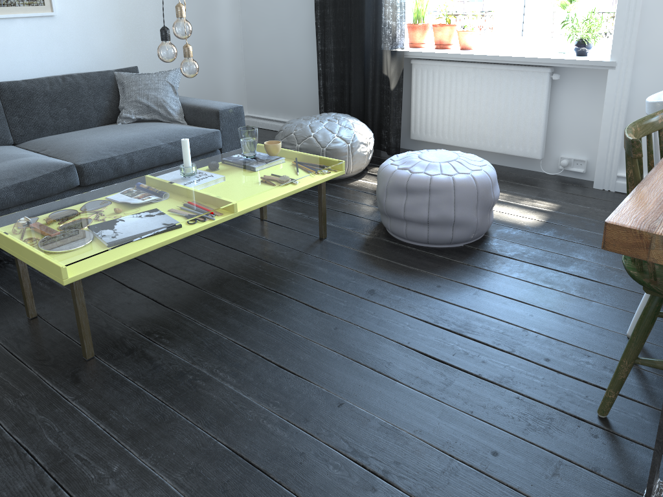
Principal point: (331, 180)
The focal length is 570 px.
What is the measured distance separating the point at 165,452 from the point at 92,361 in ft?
1.81

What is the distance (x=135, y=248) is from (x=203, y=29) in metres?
3.26

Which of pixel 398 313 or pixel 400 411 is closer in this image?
pixel 400 411

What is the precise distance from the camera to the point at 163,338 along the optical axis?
6.74 ft

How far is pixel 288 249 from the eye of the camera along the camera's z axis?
2.75 meters

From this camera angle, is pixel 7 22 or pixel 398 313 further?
pixel 7 22

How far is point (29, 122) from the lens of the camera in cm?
343

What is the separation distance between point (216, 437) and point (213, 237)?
141 centimetres

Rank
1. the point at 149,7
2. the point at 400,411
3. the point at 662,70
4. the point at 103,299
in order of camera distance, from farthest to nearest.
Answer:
the point at 149,7 > the point at 662,70 > the point at 103,299 > the point at 400,411

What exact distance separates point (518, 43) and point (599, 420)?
9.86 ft

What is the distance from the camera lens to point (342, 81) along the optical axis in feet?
14.4

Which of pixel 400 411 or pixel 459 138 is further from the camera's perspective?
pixel 459 138

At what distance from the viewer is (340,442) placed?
5.12ft

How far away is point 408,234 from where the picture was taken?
274 centimetres

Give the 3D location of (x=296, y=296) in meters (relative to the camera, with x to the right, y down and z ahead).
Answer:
(-0.14, 0.47, 2.32)

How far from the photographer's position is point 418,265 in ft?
8.42

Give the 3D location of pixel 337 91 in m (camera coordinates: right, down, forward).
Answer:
(0.05, -0.69, 4.42)

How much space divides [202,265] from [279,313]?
1.90 ft

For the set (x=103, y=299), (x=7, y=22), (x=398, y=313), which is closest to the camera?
(x=398, y=313)

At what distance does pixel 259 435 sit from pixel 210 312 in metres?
0.71

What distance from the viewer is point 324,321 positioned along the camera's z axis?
2.14m

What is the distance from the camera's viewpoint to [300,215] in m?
3.18

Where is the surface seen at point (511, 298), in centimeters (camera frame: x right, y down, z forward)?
(72, 47, 227)
